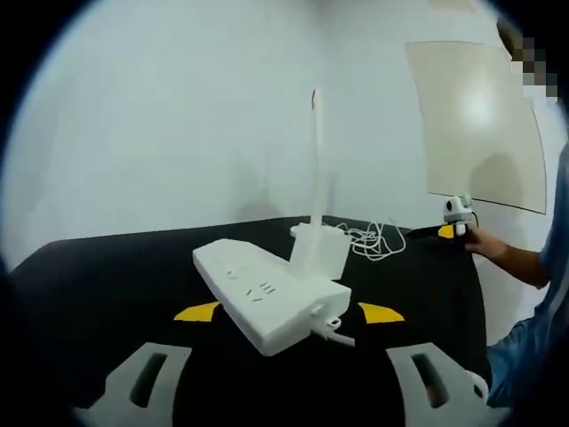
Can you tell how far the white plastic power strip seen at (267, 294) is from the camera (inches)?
about 5.9 in
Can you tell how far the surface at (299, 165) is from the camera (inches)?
about 32.8 in
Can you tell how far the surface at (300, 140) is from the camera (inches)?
about 32.4 in
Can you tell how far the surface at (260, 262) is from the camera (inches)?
about 8.4 in
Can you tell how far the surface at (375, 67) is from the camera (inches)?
about 24.4 in
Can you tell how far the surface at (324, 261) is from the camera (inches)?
about 7.1 in
